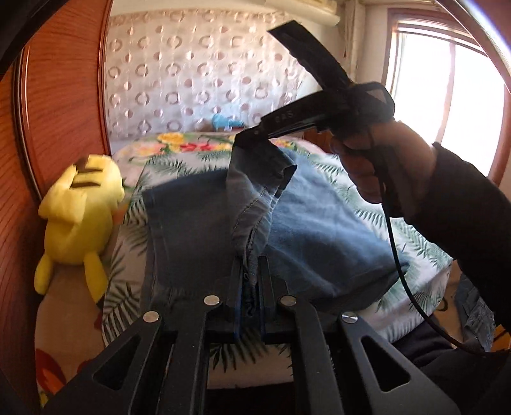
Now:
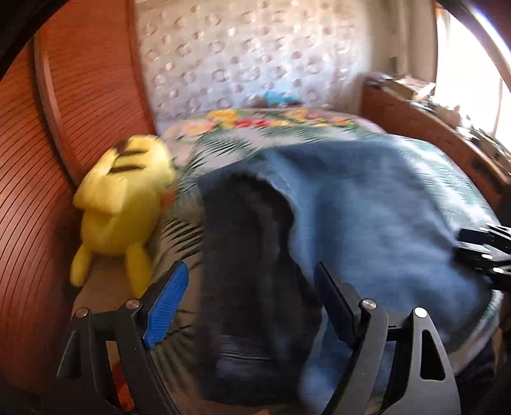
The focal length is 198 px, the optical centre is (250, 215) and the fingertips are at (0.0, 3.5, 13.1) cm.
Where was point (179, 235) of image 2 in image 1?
[129, 245]
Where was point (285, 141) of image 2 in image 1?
[218, 164]
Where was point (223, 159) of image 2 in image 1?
[166, 178]
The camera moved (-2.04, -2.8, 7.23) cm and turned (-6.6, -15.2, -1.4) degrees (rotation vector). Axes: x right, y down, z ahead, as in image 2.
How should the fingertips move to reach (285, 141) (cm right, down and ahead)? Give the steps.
Same point in image 1: (218, 164)
Lens distortion: too large to triangulate
Estimated depth ≈ 32.1 cm
Right of the camera ≈ 5.9 cm
Down from the camera ≈ -12.7 cm
Offset = (right, down, depth) − fingertips = (5.9, -12.7, 32.1) − (0.0, 3.5, 13.1) = (5.9, -16.2, 19.0) cm
Would the fingertips close on that exact spot? no
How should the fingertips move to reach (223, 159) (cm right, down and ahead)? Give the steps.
Same point in image 1: (166, 178)
Lens distortion: small
Without the rotation = (166, 178) rotated by (6.6, 15.2, 1.4) degrees = (223, 156)
Parallax in y = 156 − 159 = -3 px, too small to triangulate
Estimated depth ≈ 28.9 cm
Right of the camera ≈ -4.2 cm
Down from the camera ≈ -8.5 cm
Offset = (right, down, depth) − fingertips = (-4.2, -8.5, 28.9) − (0.0, 3.5, 13.1) = (-4.2, -12.0, 15.8) cm
Would the fingertips close on that exact spot? no
